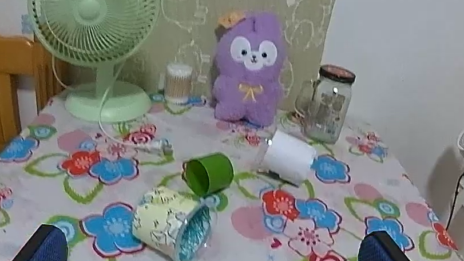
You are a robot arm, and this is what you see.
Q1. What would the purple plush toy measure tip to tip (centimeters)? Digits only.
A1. 21.7

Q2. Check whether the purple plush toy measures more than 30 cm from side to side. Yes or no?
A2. No

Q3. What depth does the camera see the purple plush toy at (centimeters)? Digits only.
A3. 66.6

